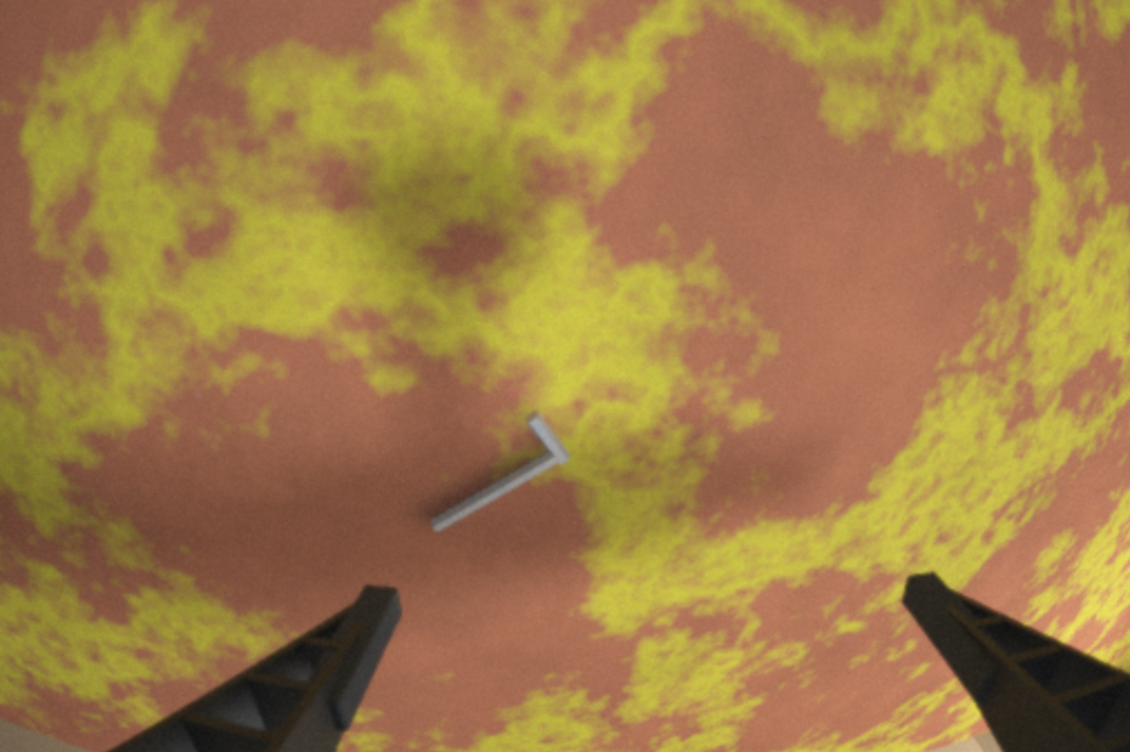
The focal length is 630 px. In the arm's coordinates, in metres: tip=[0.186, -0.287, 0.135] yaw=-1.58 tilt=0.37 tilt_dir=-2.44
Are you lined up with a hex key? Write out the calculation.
Hex key: pixel (512, 478)
Going straight down, the gripper lands at: (581, 422)
Gap right in the picture: about -0.020 m
Gap up in the picture: about -0.013 m
Picture right, in the arm's axes = (cos(yaw), sin(yaw)) = (cos(-1.58), sin(-1.58)) = (-0.009, -1.000)
Picture up, in the arm's axes = (-sin(yaw), cos(yaw)) = (1.000, -0.009)
Move = gap right * picture right + gap up * picture up = -0.020 * (-0.009, -1.000) + (-0.013) * (1.000, -0.009) = (-0.013, 0.020) m
Target = tip + move = (0.186, -0.287) + (-0.013, 0.020) = (0.173, -0.267) m
Distance to move = sqrt((-0.013)^2 + 0.020^2) = 0.024 m
Lined up (within 0.02 m)? 0.024 >= 0.02, so no
